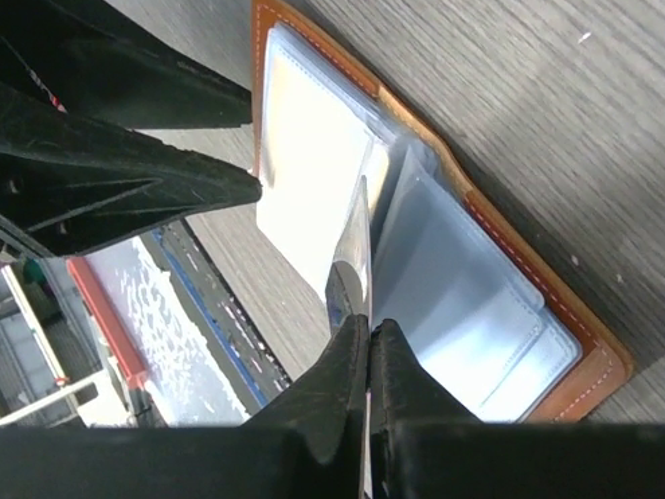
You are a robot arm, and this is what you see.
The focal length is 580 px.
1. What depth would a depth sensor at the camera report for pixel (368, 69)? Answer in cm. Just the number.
17.3
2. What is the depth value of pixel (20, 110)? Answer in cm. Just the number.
16.8
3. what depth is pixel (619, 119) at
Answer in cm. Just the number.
11.3
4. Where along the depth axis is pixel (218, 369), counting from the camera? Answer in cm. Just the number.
46.6
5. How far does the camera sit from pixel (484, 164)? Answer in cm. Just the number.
14.8
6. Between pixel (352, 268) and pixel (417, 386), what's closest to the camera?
pixel (417, 386)
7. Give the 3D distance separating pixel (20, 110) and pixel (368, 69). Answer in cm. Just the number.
9.8
